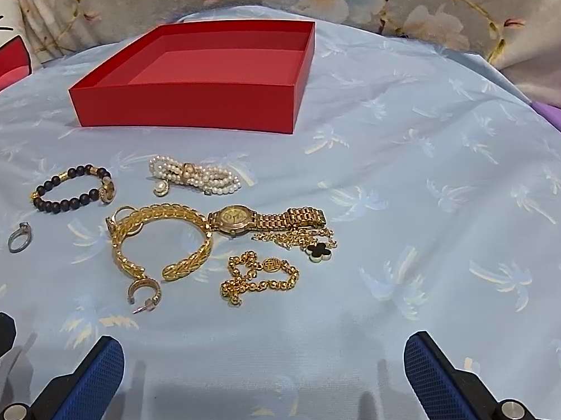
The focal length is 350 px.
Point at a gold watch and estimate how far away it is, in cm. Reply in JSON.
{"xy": [236, 219], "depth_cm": 20.7}
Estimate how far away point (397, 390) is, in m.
0.134
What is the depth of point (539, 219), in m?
0.224
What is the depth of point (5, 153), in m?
0.299
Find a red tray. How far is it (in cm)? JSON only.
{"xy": [187, 90], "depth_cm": 28.3}
